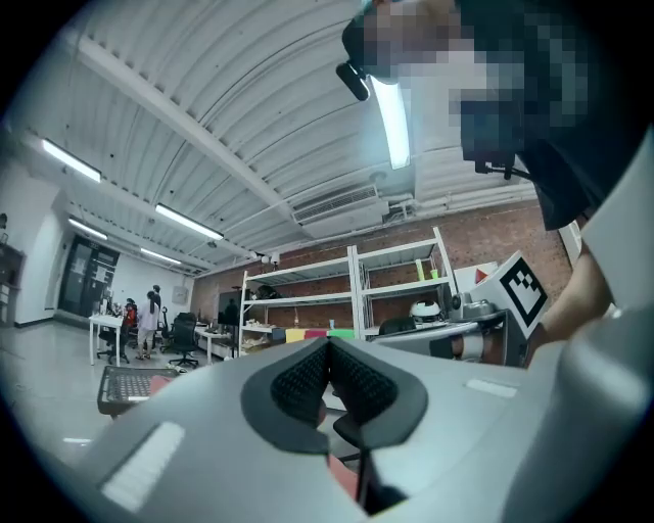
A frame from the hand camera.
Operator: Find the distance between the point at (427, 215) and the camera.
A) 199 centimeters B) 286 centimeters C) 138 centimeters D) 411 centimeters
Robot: A)
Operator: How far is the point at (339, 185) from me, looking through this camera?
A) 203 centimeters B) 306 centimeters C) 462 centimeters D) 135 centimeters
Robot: A)
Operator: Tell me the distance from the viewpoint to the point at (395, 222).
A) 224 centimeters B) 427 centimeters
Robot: A)
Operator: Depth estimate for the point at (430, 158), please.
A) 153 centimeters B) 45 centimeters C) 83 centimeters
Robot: A)
